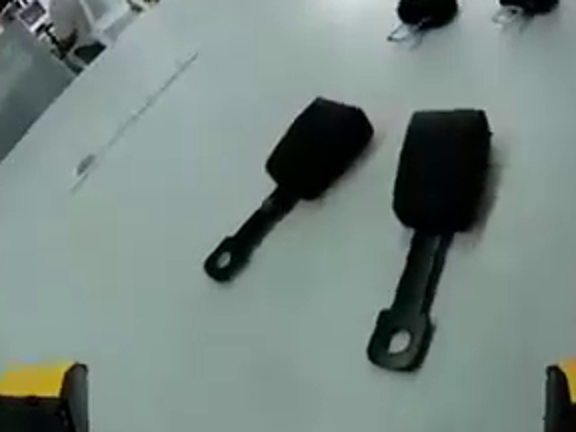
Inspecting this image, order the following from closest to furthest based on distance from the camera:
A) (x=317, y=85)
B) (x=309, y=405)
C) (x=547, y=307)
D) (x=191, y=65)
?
(x=547, y=307) → (x=309, y=405) → (x=317, y=85) → (x=191, y=65)

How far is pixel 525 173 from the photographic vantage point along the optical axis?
0.213 meters

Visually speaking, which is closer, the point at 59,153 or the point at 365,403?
the point at 365,403

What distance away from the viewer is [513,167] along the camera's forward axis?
0.219 m

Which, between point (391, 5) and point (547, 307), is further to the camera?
point (391, 5)

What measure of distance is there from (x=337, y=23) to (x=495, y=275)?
11.79 inches

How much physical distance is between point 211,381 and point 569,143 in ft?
0.817

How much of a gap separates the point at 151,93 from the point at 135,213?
0.187 metres

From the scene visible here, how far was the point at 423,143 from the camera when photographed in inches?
8.69

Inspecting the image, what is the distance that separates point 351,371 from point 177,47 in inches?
18.34

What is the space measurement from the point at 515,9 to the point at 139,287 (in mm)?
377

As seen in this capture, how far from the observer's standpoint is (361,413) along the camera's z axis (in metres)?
0.183

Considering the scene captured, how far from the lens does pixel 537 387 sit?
15.4cm

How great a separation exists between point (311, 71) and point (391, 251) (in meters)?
0.197

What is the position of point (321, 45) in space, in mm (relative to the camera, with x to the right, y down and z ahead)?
(30, -159, 373)

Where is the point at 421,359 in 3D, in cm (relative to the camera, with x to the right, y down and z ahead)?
(6.1, 6.9, 18.6)

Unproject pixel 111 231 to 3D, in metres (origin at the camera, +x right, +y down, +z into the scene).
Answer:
(-0.150, 0.016, 0.339)

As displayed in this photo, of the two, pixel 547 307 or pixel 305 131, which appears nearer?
pixel 547 307

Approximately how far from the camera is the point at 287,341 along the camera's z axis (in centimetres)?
22.1

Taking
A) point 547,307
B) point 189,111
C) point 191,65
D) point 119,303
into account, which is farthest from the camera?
point 191,65

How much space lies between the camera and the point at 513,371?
0.163 meters

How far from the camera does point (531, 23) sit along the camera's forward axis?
276 mm

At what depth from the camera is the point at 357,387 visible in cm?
19.2
